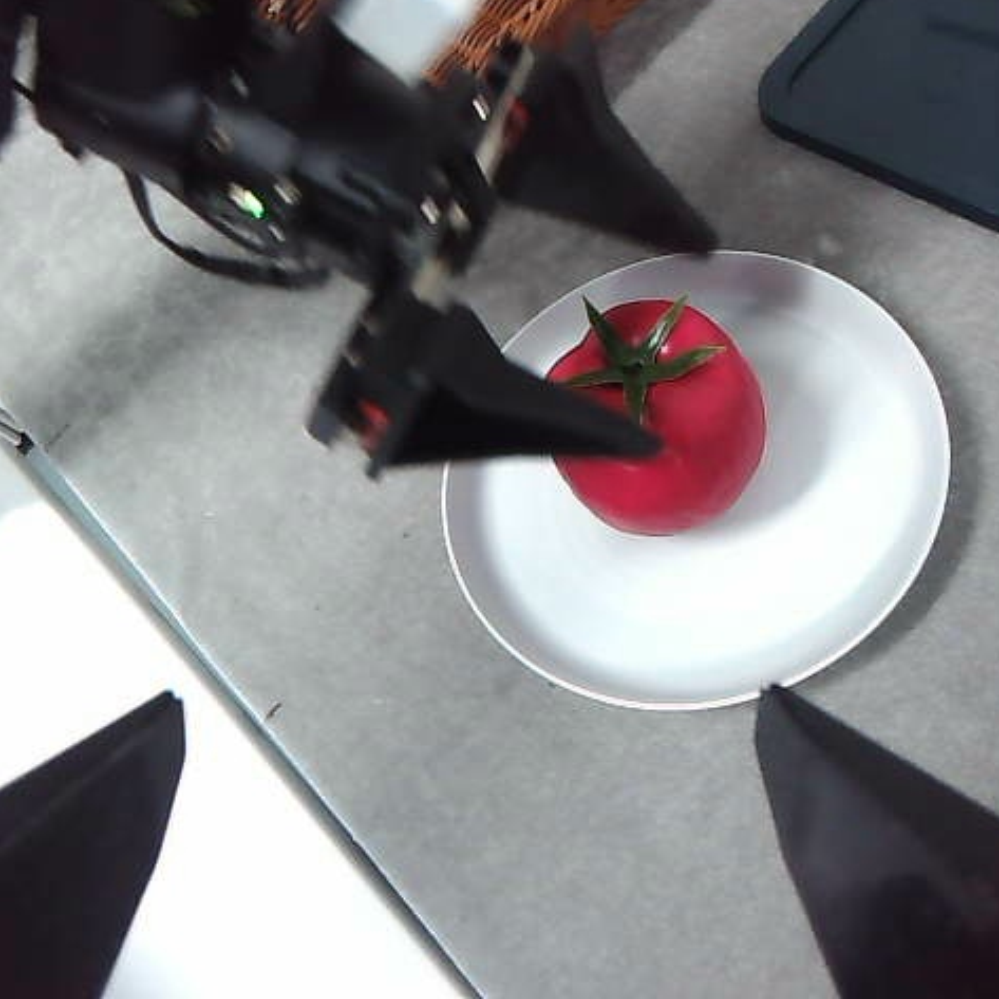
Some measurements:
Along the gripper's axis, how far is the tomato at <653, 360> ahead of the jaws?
21.0 centimetres
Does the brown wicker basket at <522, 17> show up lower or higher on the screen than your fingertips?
Higher
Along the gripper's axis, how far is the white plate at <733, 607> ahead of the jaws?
19.7 centimetres
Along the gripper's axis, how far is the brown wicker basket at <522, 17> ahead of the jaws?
35.6 centimetres
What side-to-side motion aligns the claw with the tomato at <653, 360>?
Right: 6.1 centimetres
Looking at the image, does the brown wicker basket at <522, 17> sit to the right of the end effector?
Yes
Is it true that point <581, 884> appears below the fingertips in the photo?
Yes
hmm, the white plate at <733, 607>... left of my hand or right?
Right
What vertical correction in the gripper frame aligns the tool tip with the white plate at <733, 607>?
Down: 9.0 centimetres
